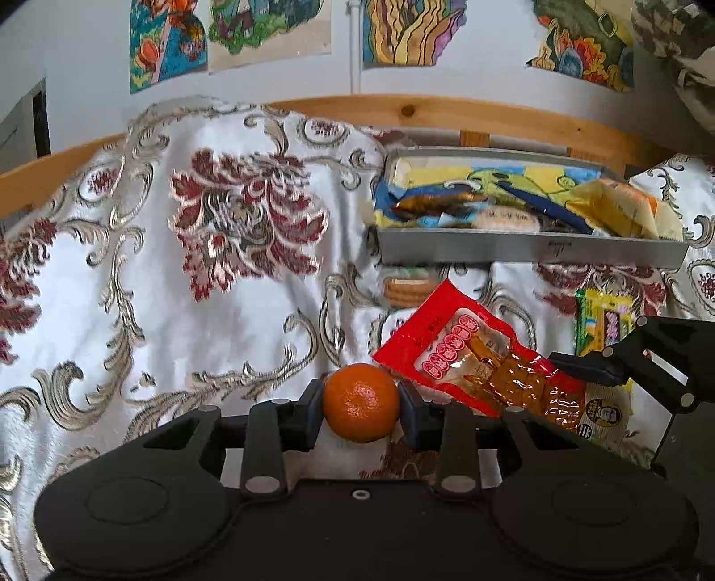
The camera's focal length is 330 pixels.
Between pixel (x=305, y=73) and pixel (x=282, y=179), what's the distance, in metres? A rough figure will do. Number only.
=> 0.36
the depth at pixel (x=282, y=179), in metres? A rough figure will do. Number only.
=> 0.30
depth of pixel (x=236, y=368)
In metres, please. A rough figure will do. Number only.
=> 0.22
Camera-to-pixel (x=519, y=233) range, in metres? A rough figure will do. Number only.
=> 0.26
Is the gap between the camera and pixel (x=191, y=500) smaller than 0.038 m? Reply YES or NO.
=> NO
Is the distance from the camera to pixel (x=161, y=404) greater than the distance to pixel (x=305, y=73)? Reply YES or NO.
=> NO
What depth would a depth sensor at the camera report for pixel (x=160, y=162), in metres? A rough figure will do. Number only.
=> 0.27
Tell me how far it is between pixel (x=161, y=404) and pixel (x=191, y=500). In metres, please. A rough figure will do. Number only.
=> 0.17
